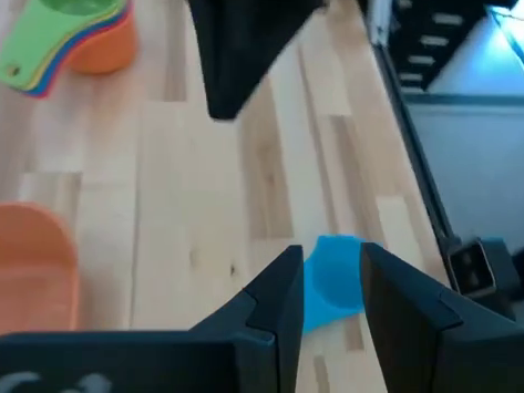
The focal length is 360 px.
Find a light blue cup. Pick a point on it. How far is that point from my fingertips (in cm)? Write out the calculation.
Where the fingertips would meet: at (331, 259), depth ≈ 11.0 cm
Light blue cup: at (332, 281), depth ≈ 28.7 cm
Ahead = object depth - fingertip depth = 28.7 - 11.0 = 17.7 cm
Right of the fingertips ≈ 1.8 cm
Down from the fingertips ≈ 4.8 cm
Total distance = sqrt(ahead^2 + right^2 + down^2) = sqrt(17.7^2 + 1.8^2 + 4.8^2) = 18.4 cm
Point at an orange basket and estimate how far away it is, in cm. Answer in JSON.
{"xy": [8, 264], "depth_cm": 25.2}
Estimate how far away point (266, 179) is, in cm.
34.8
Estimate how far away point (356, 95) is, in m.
0.438
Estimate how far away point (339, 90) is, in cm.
43.6
